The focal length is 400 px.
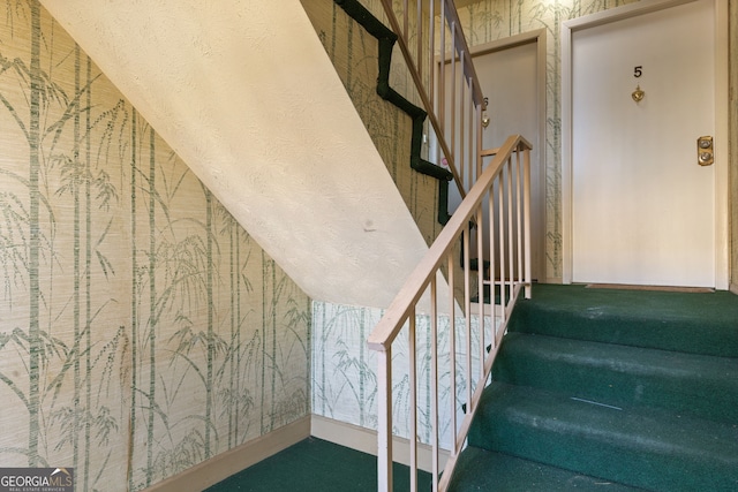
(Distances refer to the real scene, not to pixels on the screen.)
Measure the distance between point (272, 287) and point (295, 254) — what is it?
311 mm

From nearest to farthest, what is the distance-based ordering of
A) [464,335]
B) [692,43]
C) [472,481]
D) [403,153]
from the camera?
[472,481], [403,153], [464,335], [692,43]

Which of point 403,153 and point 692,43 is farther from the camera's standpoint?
point 692,43

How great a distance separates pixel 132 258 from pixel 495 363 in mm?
1575

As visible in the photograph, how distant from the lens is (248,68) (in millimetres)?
1289

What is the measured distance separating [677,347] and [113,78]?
244 centimetres

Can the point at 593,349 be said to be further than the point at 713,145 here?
No

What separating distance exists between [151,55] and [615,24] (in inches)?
111

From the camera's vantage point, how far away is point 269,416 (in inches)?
90.0

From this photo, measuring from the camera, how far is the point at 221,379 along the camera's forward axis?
79.6 inches

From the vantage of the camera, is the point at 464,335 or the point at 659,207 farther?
the point at 659,207

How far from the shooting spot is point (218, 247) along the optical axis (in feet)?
6.50

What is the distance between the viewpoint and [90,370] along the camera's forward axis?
1543 mm

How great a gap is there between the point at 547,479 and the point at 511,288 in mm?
803

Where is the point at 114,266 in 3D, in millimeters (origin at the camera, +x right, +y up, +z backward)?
(-1019, -83, -1607)

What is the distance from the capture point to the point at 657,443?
1.22 m

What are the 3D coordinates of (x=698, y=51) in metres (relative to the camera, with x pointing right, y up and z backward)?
(2.01, 1.19, -2.46)

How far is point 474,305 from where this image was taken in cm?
204

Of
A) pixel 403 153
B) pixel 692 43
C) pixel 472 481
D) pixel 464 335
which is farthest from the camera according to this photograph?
pixel 692 43

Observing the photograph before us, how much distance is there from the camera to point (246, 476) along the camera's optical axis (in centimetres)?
206

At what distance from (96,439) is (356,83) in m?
1.66

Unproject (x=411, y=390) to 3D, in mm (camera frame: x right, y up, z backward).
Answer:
(115, -393, -1095)

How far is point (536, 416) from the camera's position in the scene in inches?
55.1
